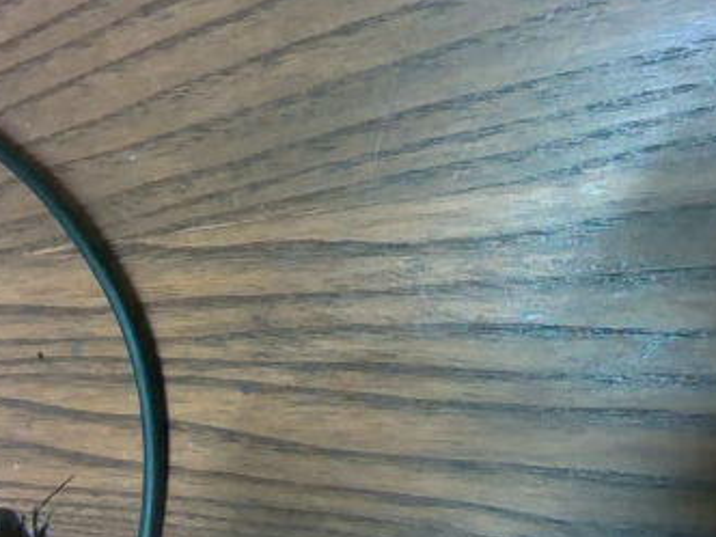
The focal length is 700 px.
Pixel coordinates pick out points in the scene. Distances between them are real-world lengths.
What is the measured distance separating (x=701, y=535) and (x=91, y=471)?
120mm

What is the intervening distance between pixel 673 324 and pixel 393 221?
0.046 metres

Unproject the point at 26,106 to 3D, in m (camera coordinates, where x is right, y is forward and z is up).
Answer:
(-0.071, 0.154, 0.034)

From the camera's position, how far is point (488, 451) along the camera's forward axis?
0.110 metres

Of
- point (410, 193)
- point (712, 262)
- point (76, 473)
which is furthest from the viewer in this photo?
point (76, 473)

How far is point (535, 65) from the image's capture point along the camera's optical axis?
10.4 centimetres

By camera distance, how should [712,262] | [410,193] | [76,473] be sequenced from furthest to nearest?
[76,473] > [410,193] > [712,262]

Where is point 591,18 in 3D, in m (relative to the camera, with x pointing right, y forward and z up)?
(0.034, 0.100, 0.036)

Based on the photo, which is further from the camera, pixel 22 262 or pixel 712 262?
pixel 22 262

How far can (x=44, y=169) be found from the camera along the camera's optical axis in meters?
0.153

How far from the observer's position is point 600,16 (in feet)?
0.326

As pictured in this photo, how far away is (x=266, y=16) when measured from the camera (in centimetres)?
12.5

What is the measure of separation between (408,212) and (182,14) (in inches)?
2.33

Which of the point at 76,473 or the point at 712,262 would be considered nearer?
the point at 712,262

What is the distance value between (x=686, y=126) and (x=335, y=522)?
0.087 m

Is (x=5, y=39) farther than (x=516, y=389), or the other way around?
(x=5, y=39)

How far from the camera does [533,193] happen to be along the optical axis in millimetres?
105

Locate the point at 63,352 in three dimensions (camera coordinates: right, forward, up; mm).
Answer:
(-63, 154, -18)

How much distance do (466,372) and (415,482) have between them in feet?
0.071

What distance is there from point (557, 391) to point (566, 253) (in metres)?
0.021

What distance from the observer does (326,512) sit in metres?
0.125

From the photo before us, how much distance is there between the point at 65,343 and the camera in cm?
15.3

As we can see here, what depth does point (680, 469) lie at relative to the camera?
0.097 m
